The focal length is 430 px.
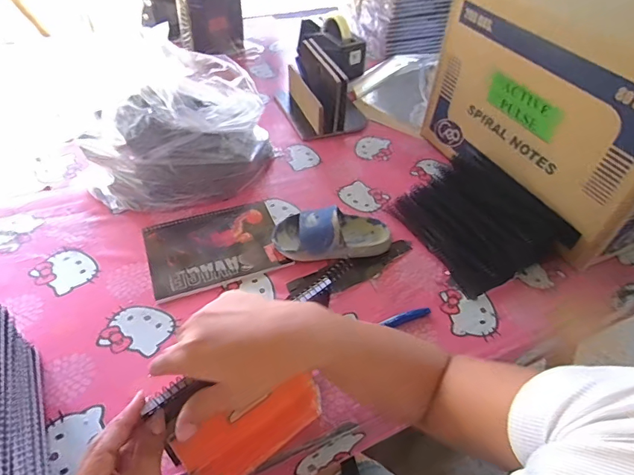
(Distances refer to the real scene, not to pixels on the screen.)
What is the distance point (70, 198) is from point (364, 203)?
0.495m

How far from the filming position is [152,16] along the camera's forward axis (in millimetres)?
1298

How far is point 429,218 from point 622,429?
498mm

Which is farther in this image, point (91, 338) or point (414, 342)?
point (91, 338)

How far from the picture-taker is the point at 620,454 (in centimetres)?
20.6

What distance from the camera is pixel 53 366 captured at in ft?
1.675

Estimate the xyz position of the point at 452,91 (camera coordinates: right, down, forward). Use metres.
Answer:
(0.248, -0.266, 0.781)

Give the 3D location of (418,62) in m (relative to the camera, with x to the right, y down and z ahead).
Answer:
(0.271, -0.467, 1.139)

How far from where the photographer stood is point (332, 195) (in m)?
0.742

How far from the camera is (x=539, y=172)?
2.149 feet

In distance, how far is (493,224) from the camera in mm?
649

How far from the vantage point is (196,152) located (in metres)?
0.683

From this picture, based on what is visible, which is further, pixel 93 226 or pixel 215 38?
pixel 215 38

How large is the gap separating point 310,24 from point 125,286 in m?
0.836

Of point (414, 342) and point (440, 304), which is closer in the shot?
point (414, 342)

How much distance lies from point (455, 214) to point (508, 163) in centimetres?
13.6

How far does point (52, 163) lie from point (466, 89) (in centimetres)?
75.5

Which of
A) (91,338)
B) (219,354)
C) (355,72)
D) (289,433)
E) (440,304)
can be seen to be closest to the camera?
(219,354)

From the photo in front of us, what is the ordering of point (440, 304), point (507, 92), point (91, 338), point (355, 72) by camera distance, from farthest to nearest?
point (355, 72) → point (507, 92) → point (440, 304) → point (91, 338)

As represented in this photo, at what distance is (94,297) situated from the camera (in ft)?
1.914

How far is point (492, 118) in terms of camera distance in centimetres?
71.0

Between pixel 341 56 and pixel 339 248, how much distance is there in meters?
0.599

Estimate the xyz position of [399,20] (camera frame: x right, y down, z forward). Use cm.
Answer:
(20.6, -54.3, 107.1)
